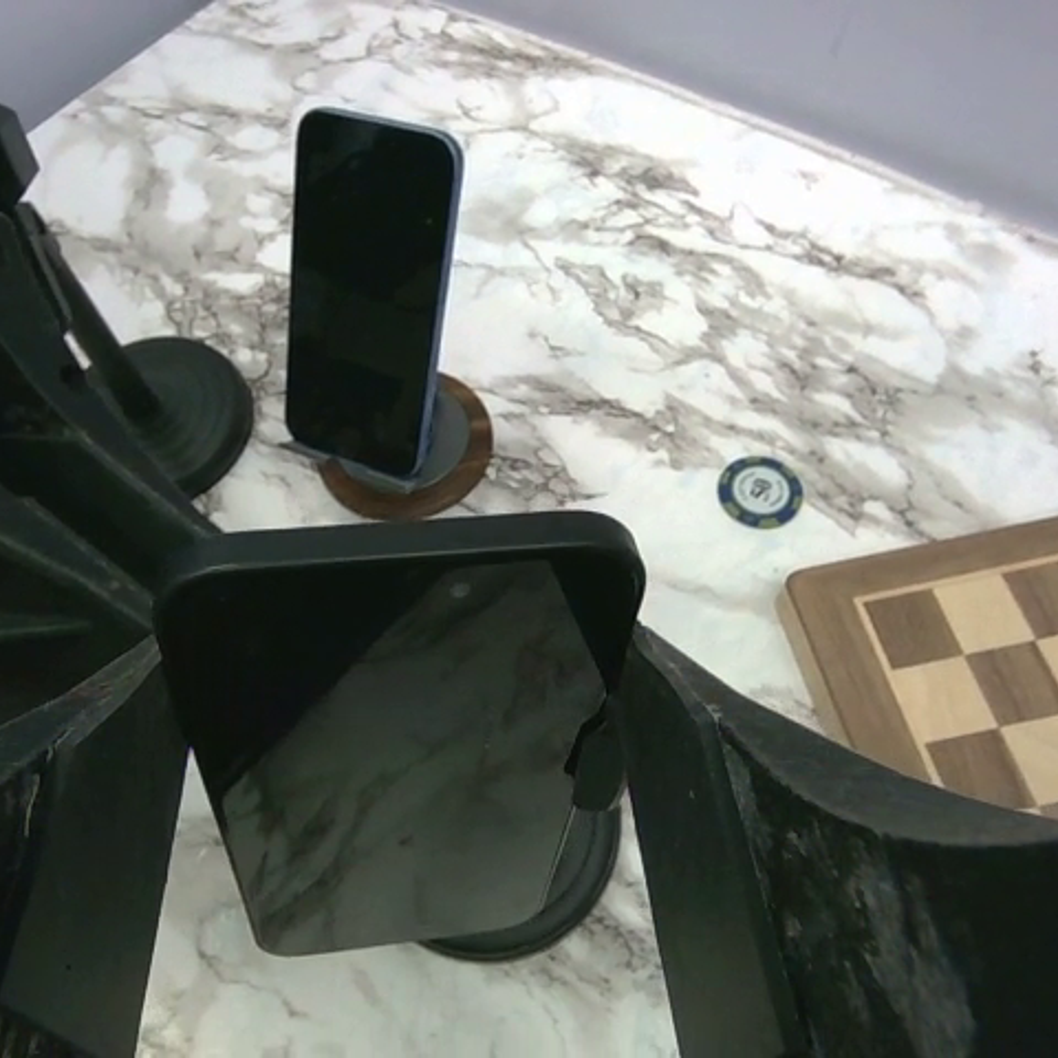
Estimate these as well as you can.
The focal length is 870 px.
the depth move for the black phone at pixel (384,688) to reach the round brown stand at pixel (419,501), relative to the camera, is farther
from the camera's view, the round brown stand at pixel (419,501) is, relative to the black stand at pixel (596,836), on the left.
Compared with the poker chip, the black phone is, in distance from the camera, closer.
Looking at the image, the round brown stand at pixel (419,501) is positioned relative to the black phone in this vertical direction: up.
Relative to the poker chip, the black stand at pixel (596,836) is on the left in the image.
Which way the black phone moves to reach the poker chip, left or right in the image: right.
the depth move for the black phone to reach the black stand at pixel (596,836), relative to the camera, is farther
